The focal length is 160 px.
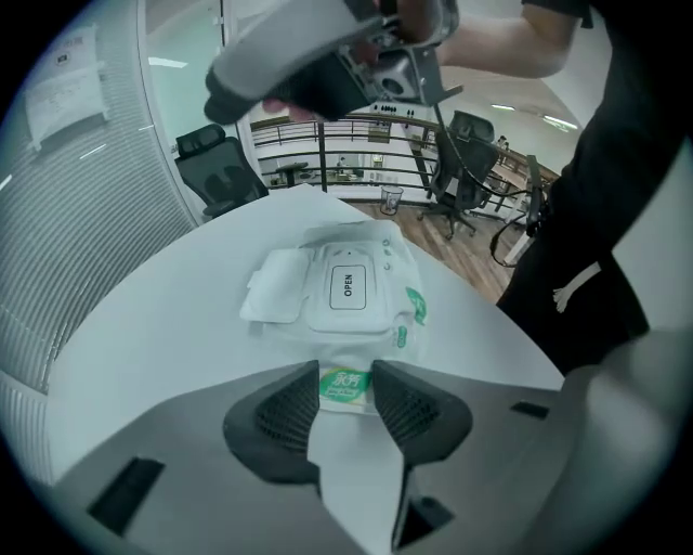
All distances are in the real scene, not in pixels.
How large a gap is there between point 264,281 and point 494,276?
1.732 metres

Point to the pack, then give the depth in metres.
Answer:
(357, 293), 0.132 metres

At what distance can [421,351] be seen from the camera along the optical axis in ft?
0.459

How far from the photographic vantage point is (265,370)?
0.124 m

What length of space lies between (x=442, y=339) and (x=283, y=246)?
0.234 m

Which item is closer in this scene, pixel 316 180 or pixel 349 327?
pixel 349 327

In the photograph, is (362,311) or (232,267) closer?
(362,311)

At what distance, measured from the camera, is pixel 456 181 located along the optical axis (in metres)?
1.069

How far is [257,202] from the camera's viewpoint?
0.327 m

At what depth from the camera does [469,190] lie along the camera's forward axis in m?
1.066

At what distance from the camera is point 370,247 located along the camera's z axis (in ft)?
0.540

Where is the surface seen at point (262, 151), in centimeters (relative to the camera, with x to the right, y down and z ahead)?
(-115.3, -178.1, 177.9)

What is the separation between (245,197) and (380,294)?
139.7 cm

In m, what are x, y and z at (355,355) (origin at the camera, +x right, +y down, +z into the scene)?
(0.007, 0.057, 0.117)

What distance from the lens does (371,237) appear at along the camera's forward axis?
178 mm

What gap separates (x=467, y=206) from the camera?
47.06 inches

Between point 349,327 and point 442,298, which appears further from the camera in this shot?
point 442,298

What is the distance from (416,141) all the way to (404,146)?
168 millimetres
